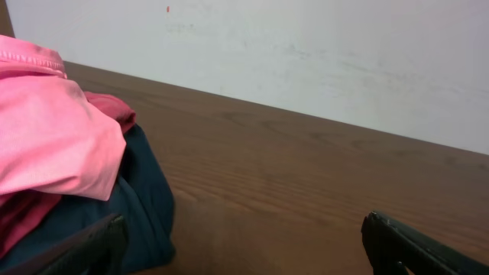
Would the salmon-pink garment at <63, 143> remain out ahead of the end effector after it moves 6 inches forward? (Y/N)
N
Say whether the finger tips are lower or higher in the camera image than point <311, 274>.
Higher
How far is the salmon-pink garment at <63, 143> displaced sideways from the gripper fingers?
Left: 5.5 inches
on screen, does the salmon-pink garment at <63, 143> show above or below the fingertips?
Above
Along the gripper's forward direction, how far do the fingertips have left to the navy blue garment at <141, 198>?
Roughly 5.1 inches
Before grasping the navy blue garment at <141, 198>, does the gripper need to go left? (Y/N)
Y
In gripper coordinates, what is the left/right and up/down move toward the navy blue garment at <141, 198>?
Left: 4.2 inches, down: 3.7 inches
